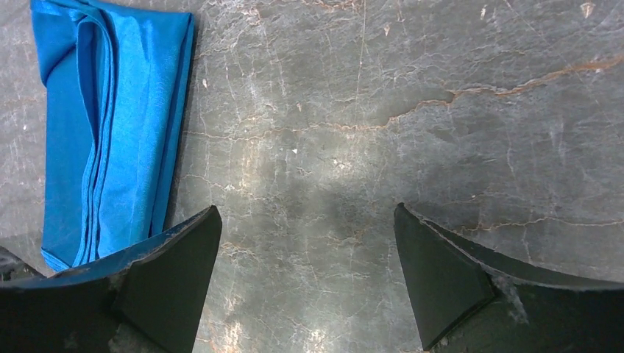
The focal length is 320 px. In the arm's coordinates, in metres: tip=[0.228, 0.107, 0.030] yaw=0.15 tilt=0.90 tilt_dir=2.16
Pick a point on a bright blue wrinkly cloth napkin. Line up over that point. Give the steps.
Bright blue wrinkly cloth napkin: at (113, 49)
Going straight down, the gripper lands at: (329, 204)
Error right in the picture ≈ -0.160 m
Error up in the picture ≈ 0.100 m
Picture right, in the arm's axes = (cos(yaw), sin(yaw)) = (cos(0.15), sin(0.15)) = (0.989, 0.149)
Picture up, in the arm's axes = (-sin(yaw), cos(yaw)) = (-0.149, 0.989)
Move = error right * picture right + error up * picture up = -0.160 * (0.989, 0.149) + 0.100 * (-0.149, 0.989) = (-0.173, 0.075) m
Goal = tip + move = (0.228, 0.107) + (-0.173, 0.075) = (0.055, 0.182) m
Distance to move = sqrt((-0.173)^2 + 0.075^2) = 0.189 m
Lined up before the move (within 0.02 m)? 0.189 >= 0.02, so no
